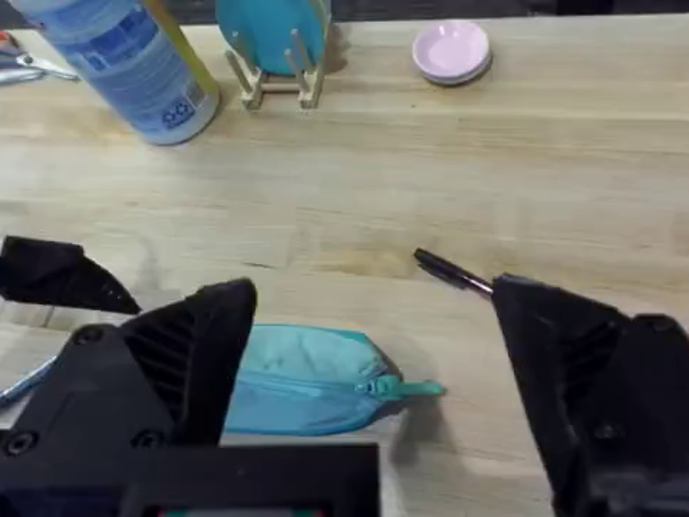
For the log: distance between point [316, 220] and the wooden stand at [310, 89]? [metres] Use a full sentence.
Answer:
In the real scene, point [316, 220] and the wooden stand at [310, 89] are separated by 0.154 m, point to point.
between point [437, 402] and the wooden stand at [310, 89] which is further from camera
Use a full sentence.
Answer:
For point [437, 402] versus the wooden stand at [310, 89], the deeper object is the wooden stand at [310, 89].
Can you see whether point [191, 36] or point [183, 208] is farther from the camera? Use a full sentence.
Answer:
Between point [191, 36] and point [183, 208], the object deeper in the scene is point [191, 36].
